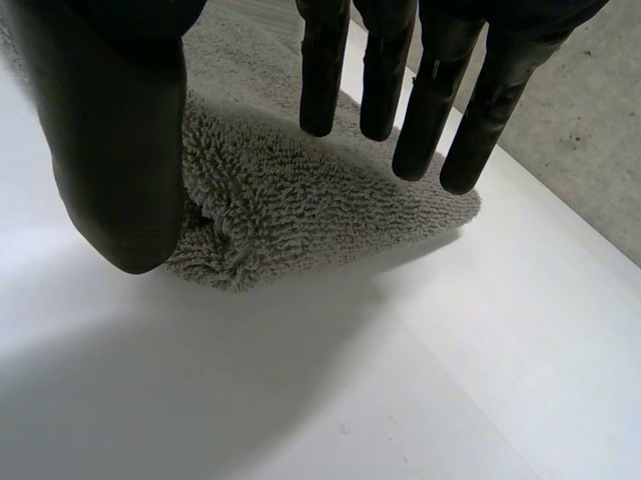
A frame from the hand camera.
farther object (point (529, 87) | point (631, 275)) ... point (529, 87)
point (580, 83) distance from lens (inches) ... 22.2
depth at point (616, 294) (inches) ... 17.1
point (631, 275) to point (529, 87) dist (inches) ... 12.1
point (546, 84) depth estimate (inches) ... 23.2
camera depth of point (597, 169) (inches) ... 22.5
